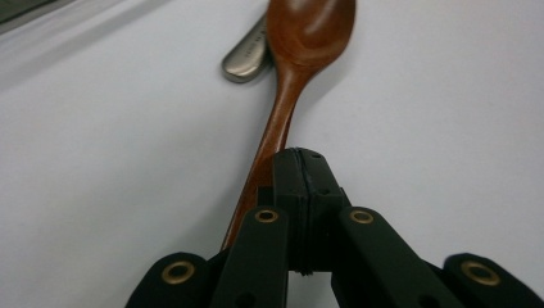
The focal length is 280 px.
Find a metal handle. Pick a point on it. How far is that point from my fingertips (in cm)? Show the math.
Where the fingertips would meet: pixel (295, 172), depth ≈ 11.4 cm
Metal handle: pixel (246, 60), depth ≈ 13.1 cm
Forward = object depth - fingertip depth = 13.1 - 11.4 = 1.7 cm
Right of the fingertips ≈ -2.1 cm
Down from the fingertips ≈ -5.1 cm
Straight-line distance = sqrt(forward^2 + right^2 + down^2) = sqrt(1.7^2 + (-2.1)^2 + (-5.1)^2) = 5.8 cm
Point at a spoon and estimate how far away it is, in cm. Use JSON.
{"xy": [311, 30], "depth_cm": 11.1}
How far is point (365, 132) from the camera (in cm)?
12.8
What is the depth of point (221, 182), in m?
0.114
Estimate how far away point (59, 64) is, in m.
0.130
